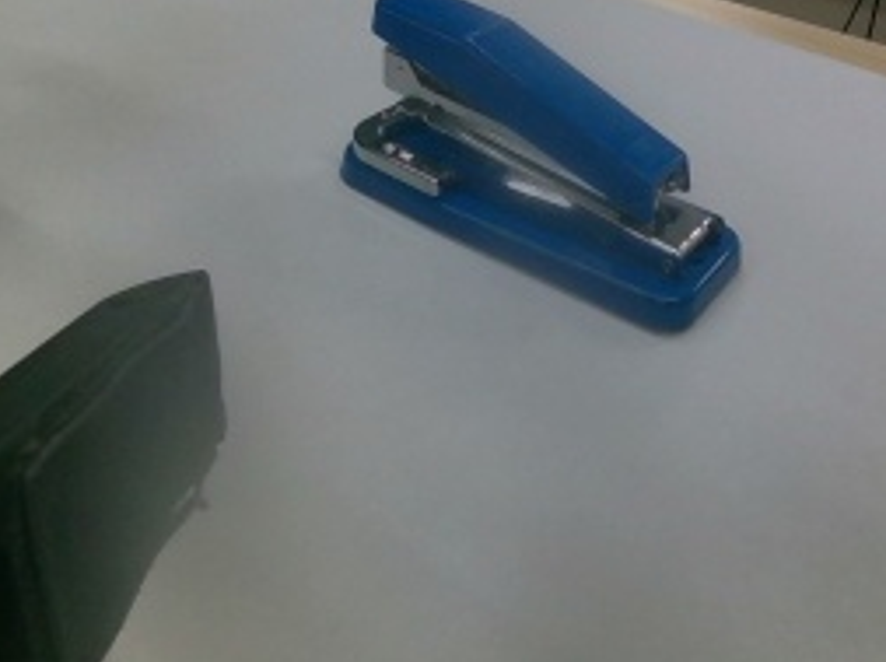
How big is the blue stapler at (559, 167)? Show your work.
Actual size ~ 12.9 cm
Edges: (385, 80), (736, 256)
Size in pixels = sqrt((736 - 385)**2 + (256 - 80)**2) = 393 px
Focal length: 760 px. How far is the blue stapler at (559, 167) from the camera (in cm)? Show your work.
Depth = focal length * actual size / size in pixels = 760 * 12.9 / 393 = 24.9 cm
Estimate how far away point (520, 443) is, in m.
0.180
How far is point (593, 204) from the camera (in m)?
0.223
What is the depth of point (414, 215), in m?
0.247
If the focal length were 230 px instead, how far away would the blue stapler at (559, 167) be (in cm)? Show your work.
Depth = focal length * actual size / size in pixels = 230 * 12.9 / 393 = 7.5 cm
